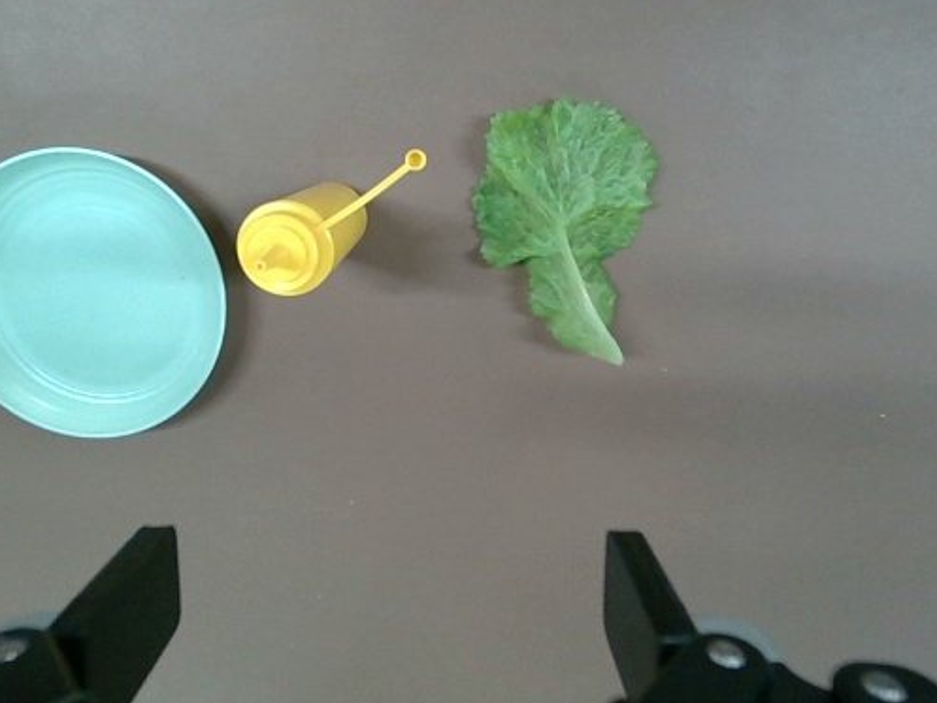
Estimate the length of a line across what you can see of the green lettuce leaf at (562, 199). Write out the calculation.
Physical size ≈ 14.0 cm
Edge pixels: (541, 317), (580, 102)
Size in the image = √((580 − 541)² + (317 − 102)²) = 219 px
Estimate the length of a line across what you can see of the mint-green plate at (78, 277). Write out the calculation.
Physical size ≈ 19.6 cm
Edge pixels: (80, 149), (80, 436)
Size in the image = 436 − 149 = 287 px
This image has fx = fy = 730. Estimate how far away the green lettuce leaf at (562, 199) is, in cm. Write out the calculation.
Depth = focal length × physical size ÷ size in the image = 730 × 14.0 ÷ 219 = 46.7 cm
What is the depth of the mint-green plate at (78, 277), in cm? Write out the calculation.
Depth = focal length × physical size ÷ size in the image = 730 × 19.6 ÷ 287 = 49.9 cm
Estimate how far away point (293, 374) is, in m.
0.512
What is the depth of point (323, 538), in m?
0.535
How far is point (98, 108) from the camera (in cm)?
48.3
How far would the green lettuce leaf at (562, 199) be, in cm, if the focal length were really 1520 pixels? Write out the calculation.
Depth = focal length × physical size ÷ size in the image = 1520 × 14.0 ÷ 219 = 97.2 cm
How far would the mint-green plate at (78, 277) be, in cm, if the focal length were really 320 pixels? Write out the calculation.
Depth = focal length × physical size ÷ size in the image = 320 × 19.6 ÷ 287 = 21.9 cm
